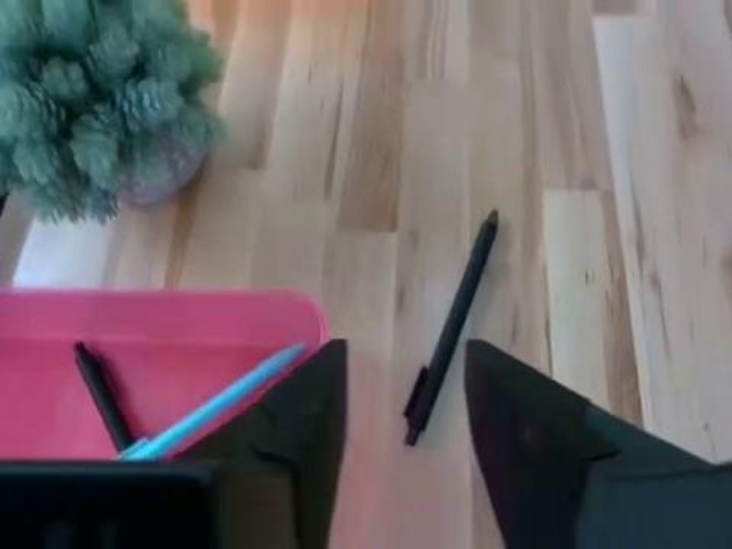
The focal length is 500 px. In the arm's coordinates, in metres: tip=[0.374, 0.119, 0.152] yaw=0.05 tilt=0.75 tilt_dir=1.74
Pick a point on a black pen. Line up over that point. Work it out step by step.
Black pen: at (429, 383)
Where the gripper would land: (426, 435)
Error right in the image ≈ 0.003 m
Error up in the image ≈ 0.027 m
Image right, in the arm's axes = (cos(yaw), sin(yaw)) = (cos(0.05), sin(0.05)) = (0.999, 0.050)
Image up, in the arm's axes = (-sin(yaw), cos(yaw)) = (-0.050, 0.999)
Move = error right * image right + error up * image up = 0.003 * (0.999, 0.050) + 0.027 * (-0.050, 0.999) = (0.002, 0.027) m
Goal = tip + move = (0.374, 0.119) + (0.002, 0.027) = (0.376, 0.146) m
Length of the move = sqrt(0.002^2 + 0.027^2) = 0.027 m
Lined up already (within 0.02 m)? 0.027 >= 0.02, so no
